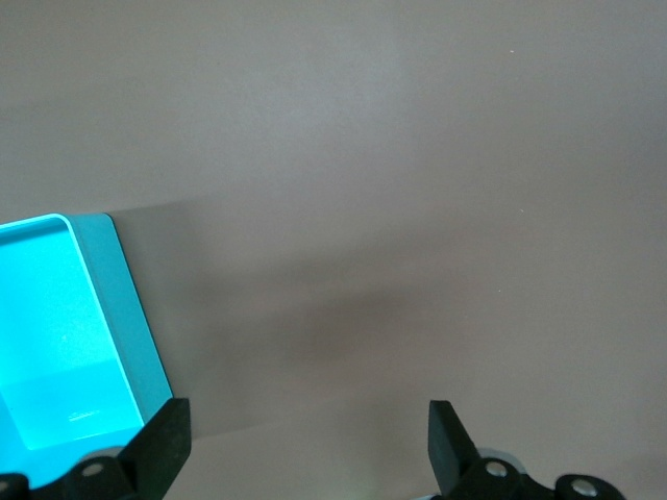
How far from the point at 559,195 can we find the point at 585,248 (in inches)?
3.36

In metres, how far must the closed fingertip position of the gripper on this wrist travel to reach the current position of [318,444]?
0.480

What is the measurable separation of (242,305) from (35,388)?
0.307 metres

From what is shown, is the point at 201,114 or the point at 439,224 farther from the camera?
the point at 439,224

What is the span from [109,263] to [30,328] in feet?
0.572

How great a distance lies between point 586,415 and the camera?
60.4cm

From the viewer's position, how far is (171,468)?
0.131m

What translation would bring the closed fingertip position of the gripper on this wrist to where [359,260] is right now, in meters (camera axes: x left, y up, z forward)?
(-0.040, 0.054, 0.373)

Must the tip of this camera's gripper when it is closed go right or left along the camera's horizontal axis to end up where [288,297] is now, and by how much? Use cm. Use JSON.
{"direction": "left", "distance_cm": 5.5}

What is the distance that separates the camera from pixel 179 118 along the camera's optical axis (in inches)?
19.29

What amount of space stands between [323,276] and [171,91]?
0.296 meters

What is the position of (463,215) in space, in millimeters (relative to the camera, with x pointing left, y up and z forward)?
(-167, 52, 532)

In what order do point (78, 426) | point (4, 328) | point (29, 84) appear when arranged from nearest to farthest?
point (29, 84)
point (4, 328)
point (78, 426)

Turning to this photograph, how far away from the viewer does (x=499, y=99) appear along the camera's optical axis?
503 mm

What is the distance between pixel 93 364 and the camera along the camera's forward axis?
1.789 ft

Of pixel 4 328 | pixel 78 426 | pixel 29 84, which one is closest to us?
pixel 29 84

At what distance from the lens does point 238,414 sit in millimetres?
576

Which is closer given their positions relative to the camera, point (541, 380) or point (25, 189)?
point (25, 189)

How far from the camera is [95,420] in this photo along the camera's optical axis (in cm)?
56.2

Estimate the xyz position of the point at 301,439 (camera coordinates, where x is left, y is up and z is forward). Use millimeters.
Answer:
(51, -270, 589)

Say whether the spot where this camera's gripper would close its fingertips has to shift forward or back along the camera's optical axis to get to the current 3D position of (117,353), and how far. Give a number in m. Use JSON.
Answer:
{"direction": "forward", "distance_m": 0.273}

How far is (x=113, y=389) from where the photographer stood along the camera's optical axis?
554 mm

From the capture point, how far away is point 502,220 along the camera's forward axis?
0.535m

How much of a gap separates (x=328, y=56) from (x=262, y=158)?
147 millimetres

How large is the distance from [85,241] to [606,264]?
25.78 inches

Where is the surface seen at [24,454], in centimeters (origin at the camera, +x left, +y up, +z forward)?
(43.6, -28.0, 56.1)

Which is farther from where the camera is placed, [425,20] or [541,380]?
[541,380]
